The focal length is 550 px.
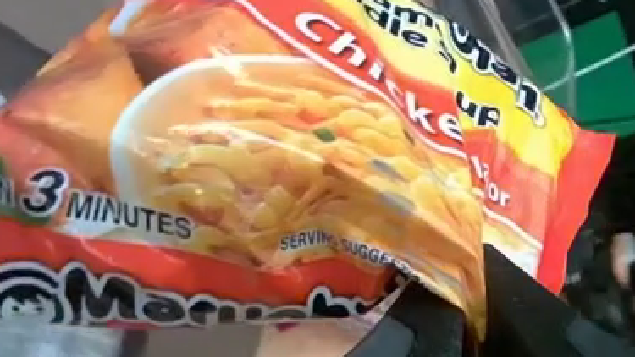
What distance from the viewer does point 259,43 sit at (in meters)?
0.095

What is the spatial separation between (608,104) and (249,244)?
99.8cm

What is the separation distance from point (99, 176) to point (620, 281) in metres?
0.327

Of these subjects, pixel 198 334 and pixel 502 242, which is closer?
pixel 502 242

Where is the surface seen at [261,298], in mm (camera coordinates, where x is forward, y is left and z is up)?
(89, 8, -19)

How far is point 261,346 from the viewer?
255mm

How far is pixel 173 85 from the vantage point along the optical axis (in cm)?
9.0

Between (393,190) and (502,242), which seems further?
(502,242)

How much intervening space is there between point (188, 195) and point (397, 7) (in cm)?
5.8

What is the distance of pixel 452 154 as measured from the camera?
9.8 cm

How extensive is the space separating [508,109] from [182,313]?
0.080m

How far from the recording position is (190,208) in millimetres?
87

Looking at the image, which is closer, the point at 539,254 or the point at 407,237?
the point at 407,237

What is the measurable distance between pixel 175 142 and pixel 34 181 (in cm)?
2.1

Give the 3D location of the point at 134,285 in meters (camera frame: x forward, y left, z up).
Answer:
(0.089, 0.027, -0.016)

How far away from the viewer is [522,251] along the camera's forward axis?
0.360ft

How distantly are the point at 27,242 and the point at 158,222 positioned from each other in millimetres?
19

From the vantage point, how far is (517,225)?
0.364ft

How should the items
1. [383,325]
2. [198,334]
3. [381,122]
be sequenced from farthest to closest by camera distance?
[198,334] > [381,122] > [383,325]

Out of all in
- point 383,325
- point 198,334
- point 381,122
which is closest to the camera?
point 383,325

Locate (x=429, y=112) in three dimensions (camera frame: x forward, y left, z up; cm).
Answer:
(10.4, -2.2, 1.3)

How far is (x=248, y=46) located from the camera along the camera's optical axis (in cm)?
9.4

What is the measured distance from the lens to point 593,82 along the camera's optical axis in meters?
0.934
